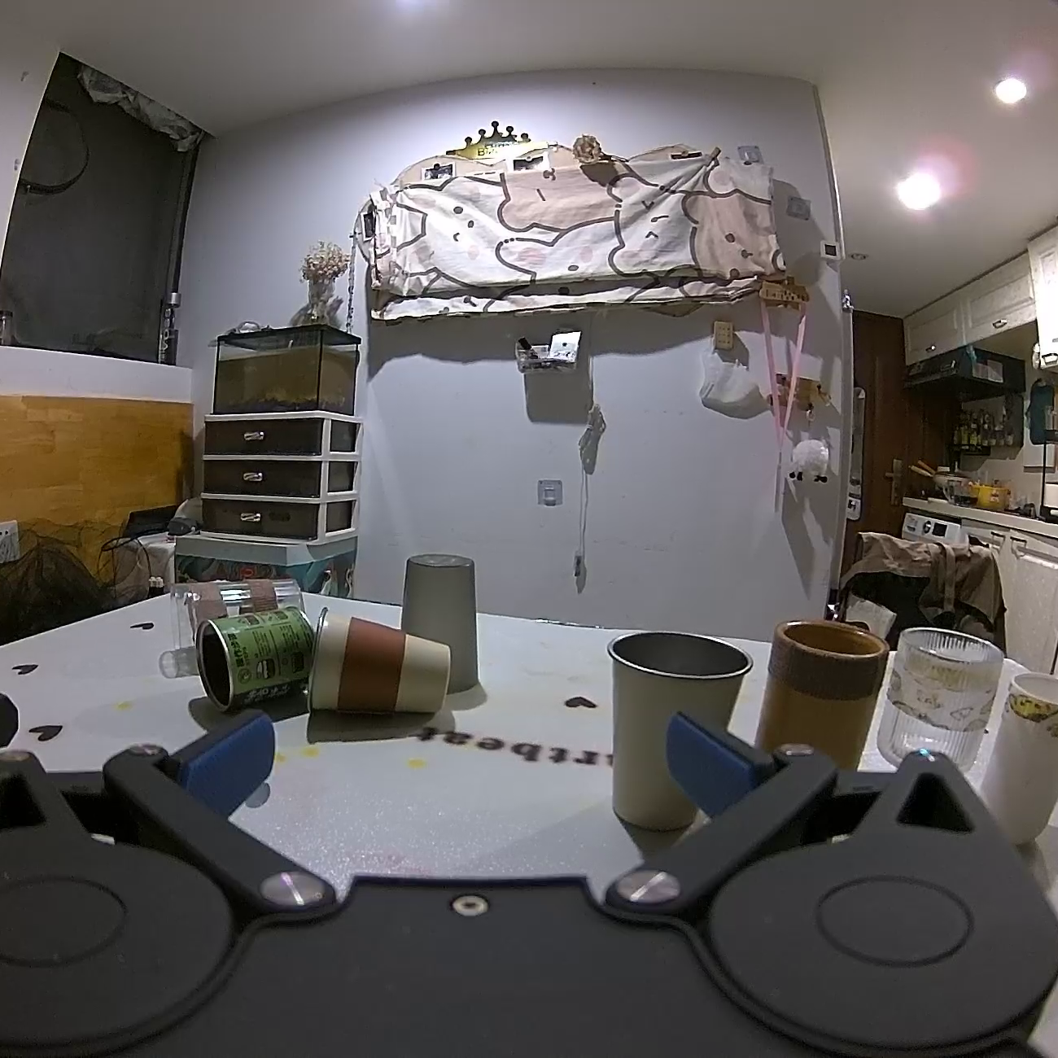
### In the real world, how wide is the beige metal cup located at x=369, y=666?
I'd say 0.068 m.

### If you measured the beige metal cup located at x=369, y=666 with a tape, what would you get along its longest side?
Roughly 0.103 m at its longest.

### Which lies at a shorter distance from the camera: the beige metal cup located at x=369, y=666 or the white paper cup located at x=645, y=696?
The closer one is the white paper cup.

